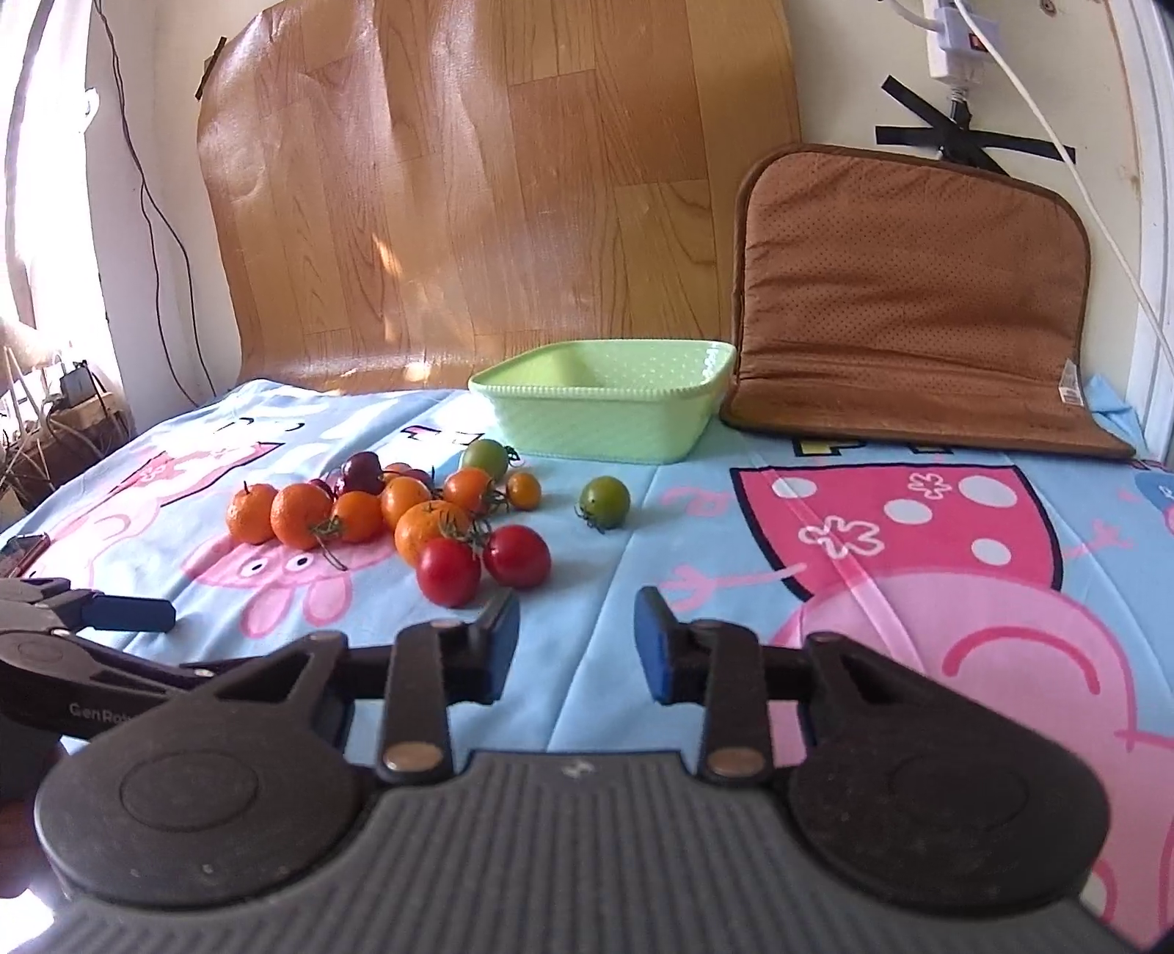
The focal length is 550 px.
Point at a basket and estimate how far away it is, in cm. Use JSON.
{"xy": [608, 425], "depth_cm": 34.2}
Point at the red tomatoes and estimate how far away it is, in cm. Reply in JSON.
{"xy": [450, 573], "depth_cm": 22.8}
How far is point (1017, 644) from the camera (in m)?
0.16
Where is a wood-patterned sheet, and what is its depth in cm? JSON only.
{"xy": [478, 205], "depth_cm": 50.8}
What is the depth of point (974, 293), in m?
0.39
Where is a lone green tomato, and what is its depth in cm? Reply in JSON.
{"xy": [604, 501], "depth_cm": 27.4}
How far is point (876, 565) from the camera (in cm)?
22.3
